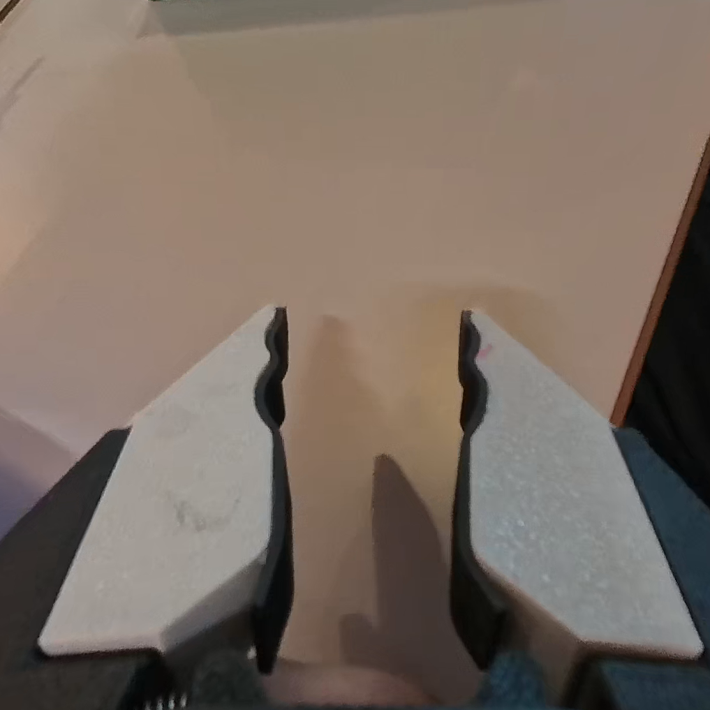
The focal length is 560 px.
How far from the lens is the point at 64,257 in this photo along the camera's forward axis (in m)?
0.30

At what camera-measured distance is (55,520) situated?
7.8 centimetres

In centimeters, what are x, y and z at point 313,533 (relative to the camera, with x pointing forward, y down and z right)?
(17.8, 5.6, -1.3)

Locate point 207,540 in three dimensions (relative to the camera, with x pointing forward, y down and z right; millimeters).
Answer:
(75, 24, -19)

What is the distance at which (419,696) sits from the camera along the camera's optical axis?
0.14m

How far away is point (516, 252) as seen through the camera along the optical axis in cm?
19.6

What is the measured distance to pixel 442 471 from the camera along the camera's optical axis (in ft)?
0.56

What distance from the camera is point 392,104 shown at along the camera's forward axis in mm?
259

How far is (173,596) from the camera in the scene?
2.65 inches

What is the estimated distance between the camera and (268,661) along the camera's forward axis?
0.520ft

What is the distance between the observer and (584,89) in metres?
0.22

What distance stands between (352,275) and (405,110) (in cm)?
8.8

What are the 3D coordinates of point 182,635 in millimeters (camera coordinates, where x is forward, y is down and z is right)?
(64, 32, -19)
